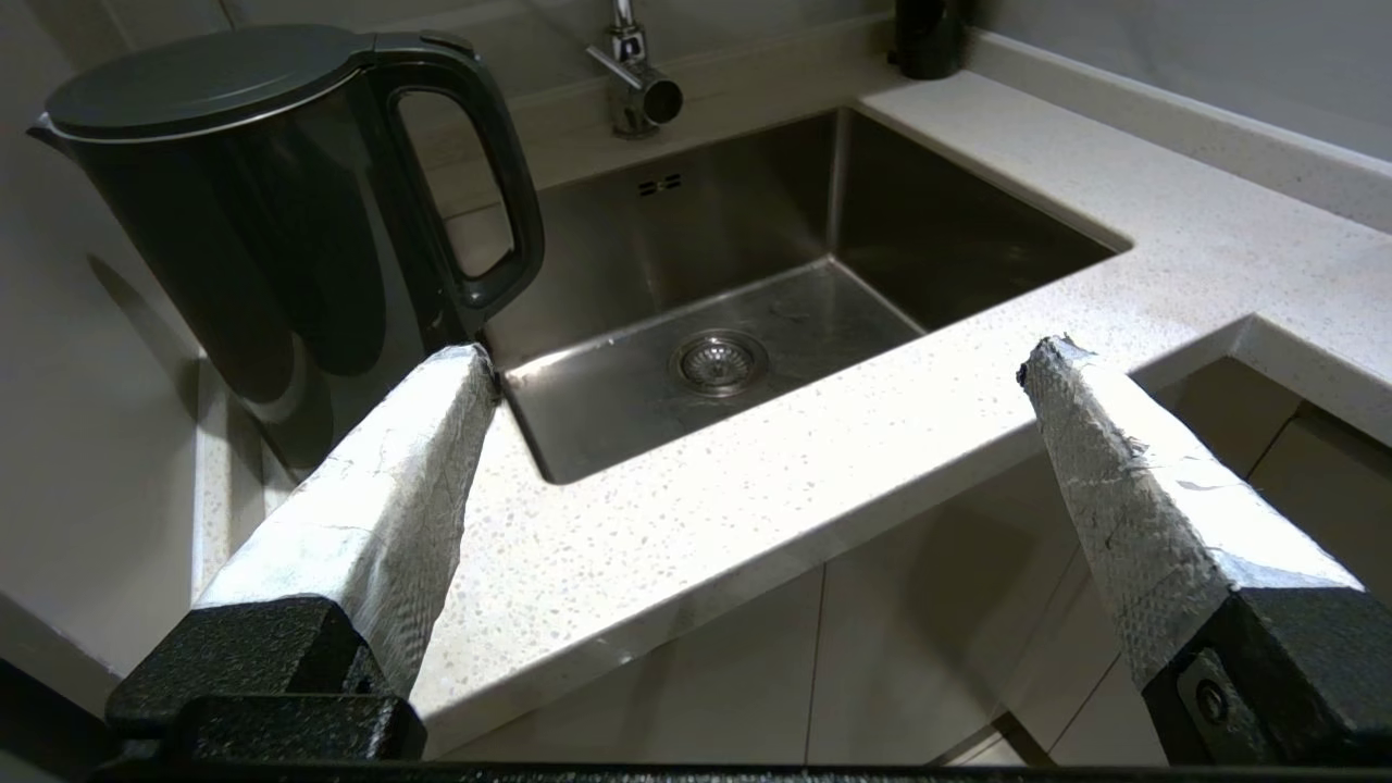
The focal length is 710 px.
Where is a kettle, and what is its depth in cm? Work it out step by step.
Pixel: (273, 219)
Edge pixels: (166, 292), (475, 53)
Apparent span = √((475 - 166)² + (292 - 53)²) = 391 px
Actual span ≈ 18.1 cm
Depth = focal length · actual span / apparent span = 710 · 18.1 / 391 = 32.9 cm
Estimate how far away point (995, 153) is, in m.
0.700
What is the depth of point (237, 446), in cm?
41.4
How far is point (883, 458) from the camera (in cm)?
42.1
